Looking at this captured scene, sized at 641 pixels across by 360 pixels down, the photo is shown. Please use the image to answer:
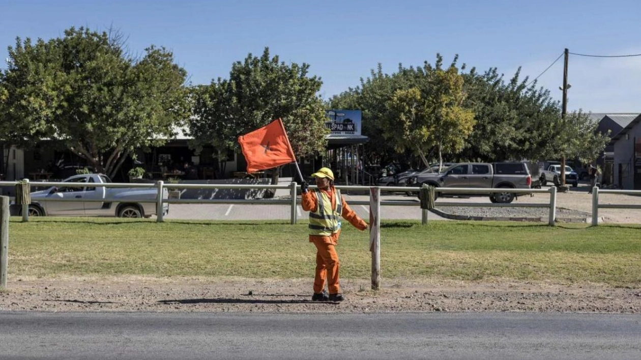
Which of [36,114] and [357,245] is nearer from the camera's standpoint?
[357,245]

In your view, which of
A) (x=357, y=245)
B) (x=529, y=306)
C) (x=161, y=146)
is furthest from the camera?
(x=161, y=146)

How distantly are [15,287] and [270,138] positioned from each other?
4244 millimetres

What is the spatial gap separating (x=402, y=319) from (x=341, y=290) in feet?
6.06

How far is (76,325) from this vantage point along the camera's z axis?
7438 millimetres

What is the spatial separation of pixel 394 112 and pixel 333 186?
2637 cm

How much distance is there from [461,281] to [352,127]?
26.7 meters

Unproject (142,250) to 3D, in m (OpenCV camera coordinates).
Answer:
(-3.42, 1.35, 12.91)

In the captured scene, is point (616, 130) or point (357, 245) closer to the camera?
point (357, 245)

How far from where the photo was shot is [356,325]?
7.51 metres

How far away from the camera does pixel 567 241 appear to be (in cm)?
1440

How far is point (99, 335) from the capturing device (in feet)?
22.9

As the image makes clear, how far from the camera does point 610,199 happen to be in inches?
1330

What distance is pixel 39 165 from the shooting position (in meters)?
36.4

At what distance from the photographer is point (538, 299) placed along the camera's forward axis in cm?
909

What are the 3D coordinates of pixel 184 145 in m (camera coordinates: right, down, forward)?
(-7.45, -1.90, 36.94)

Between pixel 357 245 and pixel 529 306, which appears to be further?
pixel 357 245

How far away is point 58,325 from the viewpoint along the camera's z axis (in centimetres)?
743

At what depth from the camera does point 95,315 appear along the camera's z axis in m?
7.92

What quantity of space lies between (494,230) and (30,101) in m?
19.2

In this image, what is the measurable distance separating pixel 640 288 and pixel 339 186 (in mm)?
7718

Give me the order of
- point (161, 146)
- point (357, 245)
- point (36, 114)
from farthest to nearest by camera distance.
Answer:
point (161, 146)
point (36, 114)
point (357, 245)

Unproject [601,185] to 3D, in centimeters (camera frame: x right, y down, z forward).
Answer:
(2201, 40, 5272)
